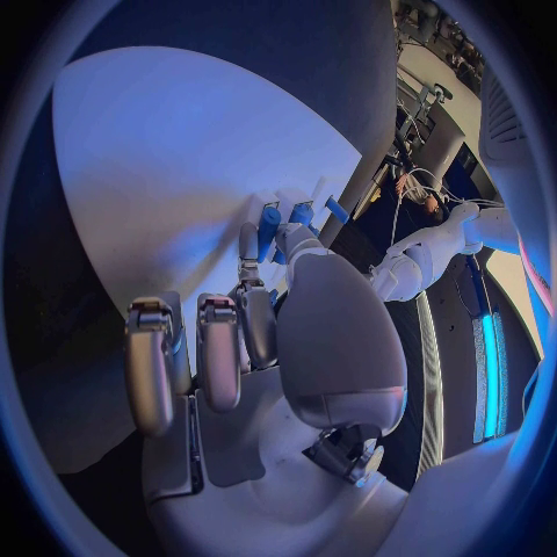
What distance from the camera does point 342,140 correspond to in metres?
0.159

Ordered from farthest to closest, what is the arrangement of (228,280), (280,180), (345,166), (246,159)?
(345,166) > (228,280) > (280,180) > (246,159)

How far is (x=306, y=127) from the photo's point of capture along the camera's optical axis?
104 millimetres

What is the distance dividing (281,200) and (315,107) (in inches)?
2.80

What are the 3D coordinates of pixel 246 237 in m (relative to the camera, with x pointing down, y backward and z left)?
(-0.025, -0.120, 0.021)

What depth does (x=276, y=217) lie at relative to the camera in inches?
4.42

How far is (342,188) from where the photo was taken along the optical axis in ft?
0.931

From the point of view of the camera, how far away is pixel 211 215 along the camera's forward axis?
0.096 meters

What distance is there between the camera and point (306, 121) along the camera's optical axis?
0.325 feet

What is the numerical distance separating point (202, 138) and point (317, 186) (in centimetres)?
16.1

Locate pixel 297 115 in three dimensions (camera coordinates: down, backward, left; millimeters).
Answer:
(-95, -90, -17)

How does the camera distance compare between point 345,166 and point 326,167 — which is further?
point 345,166

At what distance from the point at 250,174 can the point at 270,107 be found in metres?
0.039

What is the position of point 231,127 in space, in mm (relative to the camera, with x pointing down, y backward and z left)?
(-64, -66, 22)

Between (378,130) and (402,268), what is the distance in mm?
249

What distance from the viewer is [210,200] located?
0.288 feet

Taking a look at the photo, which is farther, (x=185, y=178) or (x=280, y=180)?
(x=280, y=180)

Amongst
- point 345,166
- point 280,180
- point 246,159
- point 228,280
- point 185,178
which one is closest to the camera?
point 185,178

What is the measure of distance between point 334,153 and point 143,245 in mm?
209

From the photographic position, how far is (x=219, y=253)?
12.8 cm

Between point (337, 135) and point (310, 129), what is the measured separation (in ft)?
0.198

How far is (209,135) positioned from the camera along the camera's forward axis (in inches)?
2.40
